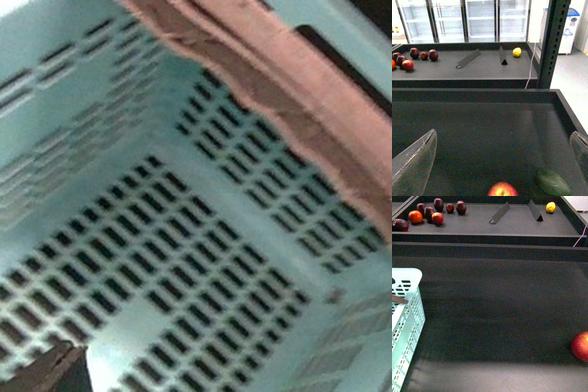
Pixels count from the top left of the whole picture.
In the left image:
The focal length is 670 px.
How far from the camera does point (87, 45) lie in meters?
0.360

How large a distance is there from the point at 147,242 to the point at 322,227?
131 mm

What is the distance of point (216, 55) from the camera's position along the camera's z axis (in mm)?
204

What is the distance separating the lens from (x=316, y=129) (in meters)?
0.198

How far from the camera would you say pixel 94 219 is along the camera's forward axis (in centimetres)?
50.2

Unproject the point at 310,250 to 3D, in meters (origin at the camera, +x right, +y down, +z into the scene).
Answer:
(0.091, 0.043, 0.517)

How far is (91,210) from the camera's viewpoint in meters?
0.500

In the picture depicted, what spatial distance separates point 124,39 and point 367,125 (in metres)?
0.225

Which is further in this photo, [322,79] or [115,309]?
[115,309]

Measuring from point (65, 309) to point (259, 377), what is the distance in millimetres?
145

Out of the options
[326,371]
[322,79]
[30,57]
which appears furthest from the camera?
[326,371]

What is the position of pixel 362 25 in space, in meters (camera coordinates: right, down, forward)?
(0.098, -0.100, 0.385)

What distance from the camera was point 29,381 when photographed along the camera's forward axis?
0.298 feet

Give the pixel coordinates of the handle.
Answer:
(312, 117)

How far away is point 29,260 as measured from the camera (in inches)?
18.71

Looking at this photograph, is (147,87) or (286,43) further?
(147,87)

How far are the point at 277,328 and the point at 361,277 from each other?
7.4 centimetres

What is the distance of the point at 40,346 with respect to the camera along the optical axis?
17.67 inches
